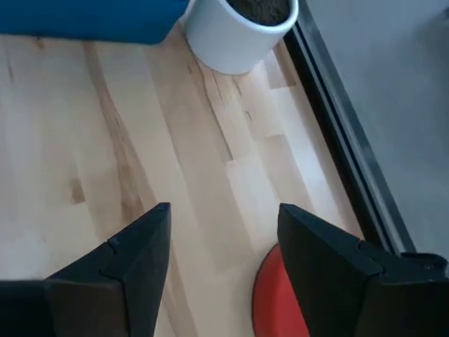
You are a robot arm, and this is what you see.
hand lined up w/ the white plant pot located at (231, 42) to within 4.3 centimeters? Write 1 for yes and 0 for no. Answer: 0
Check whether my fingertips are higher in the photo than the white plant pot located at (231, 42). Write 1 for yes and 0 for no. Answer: 0
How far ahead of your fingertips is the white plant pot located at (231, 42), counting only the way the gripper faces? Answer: 8.6 inches
